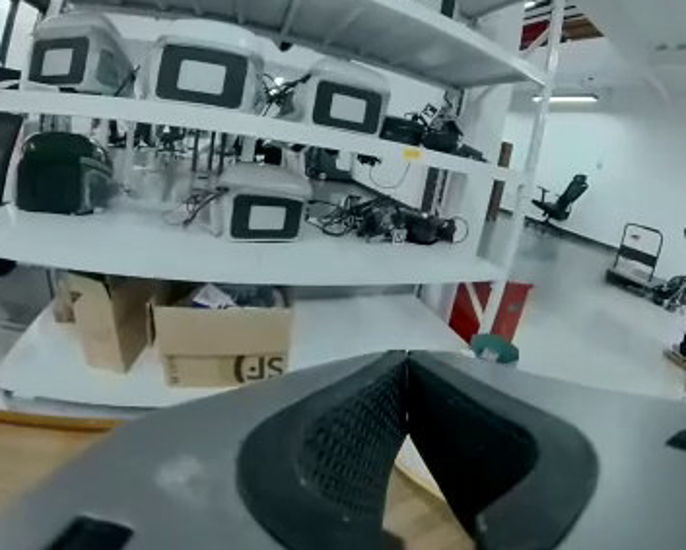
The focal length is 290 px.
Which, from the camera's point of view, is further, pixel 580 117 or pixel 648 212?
pixel 580 117

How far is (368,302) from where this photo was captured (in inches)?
63.82

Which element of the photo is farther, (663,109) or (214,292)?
(663,109)

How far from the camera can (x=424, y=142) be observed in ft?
3.33

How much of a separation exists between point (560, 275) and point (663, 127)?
2578 millimetres

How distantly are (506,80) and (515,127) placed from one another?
451.4 cm

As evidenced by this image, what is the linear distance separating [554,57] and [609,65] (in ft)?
10.45

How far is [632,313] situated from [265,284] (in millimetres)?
3174

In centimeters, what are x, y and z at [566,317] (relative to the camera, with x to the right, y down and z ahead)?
(176.4, 42.8, 199.3)

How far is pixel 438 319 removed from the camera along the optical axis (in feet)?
5.03

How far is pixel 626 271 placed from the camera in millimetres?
2596

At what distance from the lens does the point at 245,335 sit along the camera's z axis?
898 mm

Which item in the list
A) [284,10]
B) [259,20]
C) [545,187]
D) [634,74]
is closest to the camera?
[284,10]

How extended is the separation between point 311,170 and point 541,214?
13.625 ft

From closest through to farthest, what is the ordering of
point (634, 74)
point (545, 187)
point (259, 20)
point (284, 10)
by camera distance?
point (284, 10), point (259, 20), point (634, 74), point (545, 187)

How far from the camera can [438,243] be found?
1.33m

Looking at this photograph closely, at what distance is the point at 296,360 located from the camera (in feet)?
3.77

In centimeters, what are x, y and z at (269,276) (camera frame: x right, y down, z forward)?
(-20.3, 0.8, 82.6)

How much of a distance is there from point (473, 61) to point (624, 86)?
418.8 centimetres

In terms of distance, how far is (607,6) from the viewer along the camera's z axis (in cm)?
113.5

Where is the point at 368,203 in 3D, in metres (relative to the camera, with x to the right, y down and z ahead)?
(0.106, -0.312, 1.256)

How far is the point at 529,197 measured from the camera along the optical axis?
99.6 centimetres

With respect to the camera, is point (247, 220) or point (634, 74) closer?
point (247, 220)
